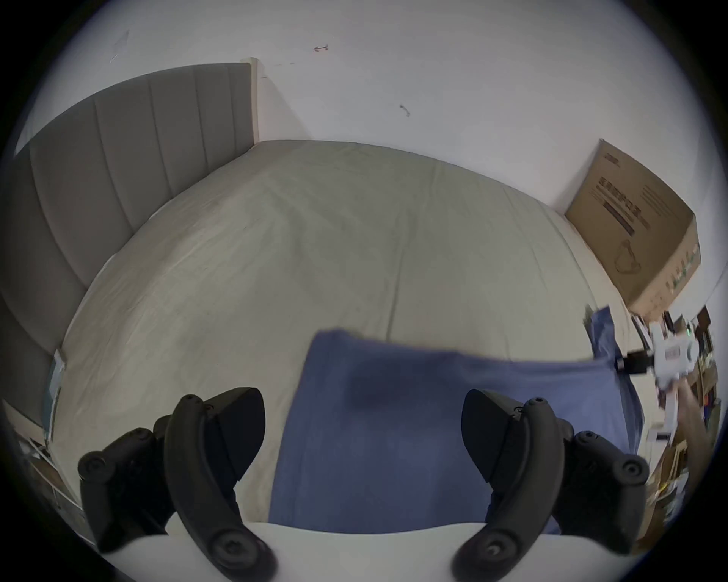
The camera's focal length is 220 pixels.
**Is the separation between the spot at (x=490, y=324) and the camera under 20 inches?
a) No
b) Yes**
b

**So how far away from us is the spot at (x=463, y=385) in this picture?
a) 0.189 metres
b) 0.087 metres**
a

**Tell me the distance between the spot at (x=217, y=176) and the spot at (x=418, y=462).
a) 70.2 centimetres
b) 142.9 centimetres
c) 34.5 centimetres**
a

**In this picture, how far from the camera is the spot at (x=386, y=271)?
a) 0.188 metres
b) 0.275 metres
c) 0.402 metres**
b

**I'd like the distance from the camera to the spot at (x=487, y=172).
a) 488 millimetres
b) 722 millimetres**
b

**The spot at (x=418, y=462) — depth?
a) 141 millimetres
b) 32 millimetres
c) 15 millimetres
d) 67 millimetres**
a

